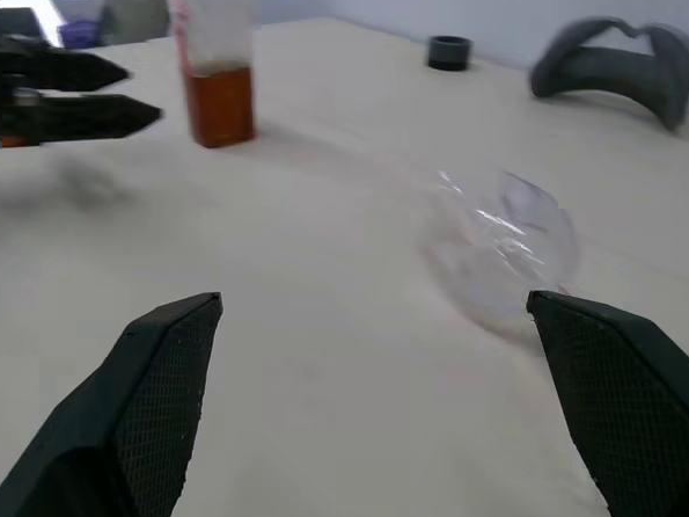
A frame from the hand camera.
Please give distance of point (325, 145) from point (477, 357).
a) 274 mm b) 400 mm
a
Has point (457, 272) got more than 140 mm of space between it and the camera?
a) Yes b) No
a
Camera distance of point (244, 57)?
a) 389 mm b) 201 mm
a
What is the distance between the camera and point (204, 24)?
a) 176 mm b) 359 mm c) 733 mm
b
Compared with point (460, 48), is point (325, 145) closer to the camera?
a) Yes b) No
a
